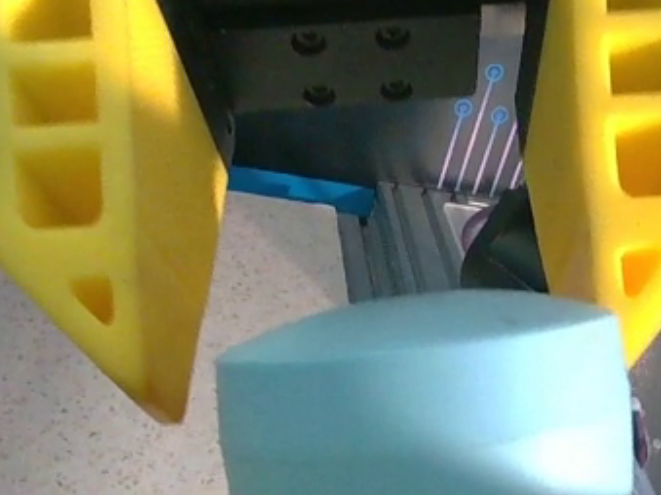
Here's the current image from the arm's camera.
Q: What's the camera-distance offset of point [369, 219] beyond point [439, 340]?
A: 0.639 metres
Q: What's the camera-distance offset of point [199, 380] beyond point [507, 248]?
A: 0.061 metres
Q: please estimate depth for point [207, 377]
A: 0.462 metres
